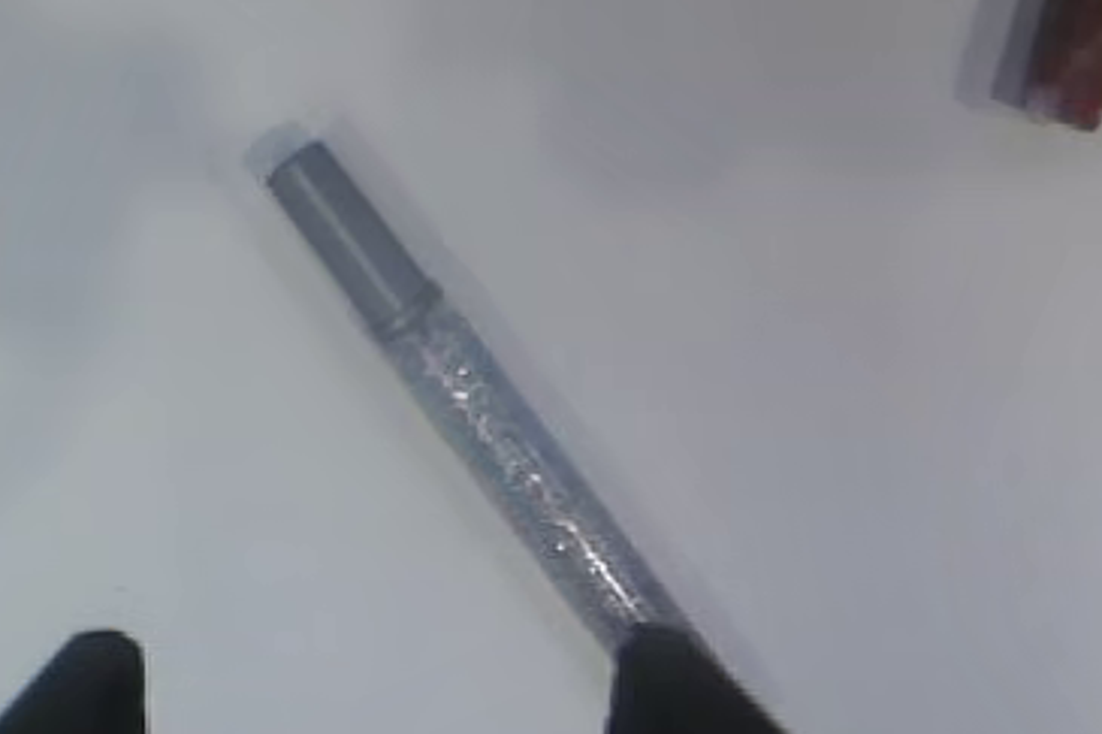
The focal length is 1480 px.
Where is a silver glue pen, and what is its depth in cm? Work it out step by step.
Location: (460, 409)
Opposite edges: (426, 416), (497, 364)
Size in the image = √((497 − 426)² + (416 − 364)²) = 88 px
True size ≈ 1.5 cm
Depth = focal length × true size / size in the image = 1480 × 1.5 / 88 = 25.2 cm
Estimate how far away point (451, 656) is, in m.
0.26
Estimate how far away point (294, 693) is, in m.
0.25
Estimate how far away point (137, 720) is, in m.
0.11
